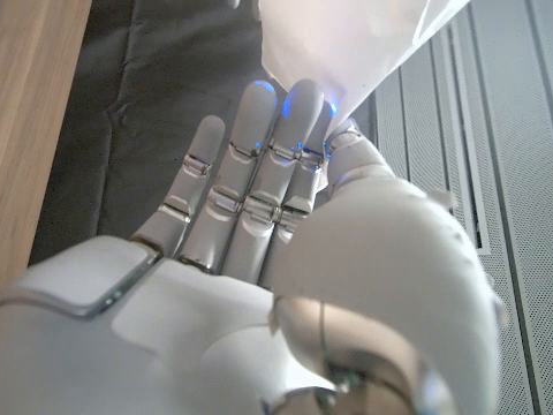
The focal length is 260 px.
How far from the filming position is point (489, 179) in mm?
1185

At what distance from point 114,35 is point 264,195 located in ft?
2.22

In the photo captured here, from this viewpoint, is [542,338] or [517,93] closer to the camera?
[542,338]

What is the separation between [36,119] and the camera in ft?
1.13

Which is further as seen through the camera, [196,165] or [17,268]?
[17,268]

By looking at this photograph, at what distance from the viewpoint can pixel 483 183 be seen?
3.940ft

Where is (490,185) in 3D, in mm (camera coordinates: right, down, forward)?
(919, -87, 1176)

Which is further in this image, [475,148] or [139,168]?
[475,148]

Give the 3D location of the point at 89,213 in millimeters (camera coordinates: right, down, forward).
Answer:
(-352, 11, 457)

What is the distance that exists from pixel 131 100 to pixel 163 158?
0.444 ft

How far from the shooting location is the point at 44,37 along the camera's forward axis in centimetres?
33.4

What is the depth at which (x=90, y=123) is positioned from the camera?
49.7 centimetres

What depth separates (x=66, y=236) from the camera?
432 millimetres

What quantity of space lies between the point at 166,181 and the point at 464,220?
50.89 inches

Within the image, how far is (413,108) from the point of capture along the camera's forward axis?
1.56 metres

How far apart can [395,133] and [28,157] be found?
1596 millimetres

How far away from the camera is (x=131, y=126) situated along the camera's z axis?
53.2 centimetres
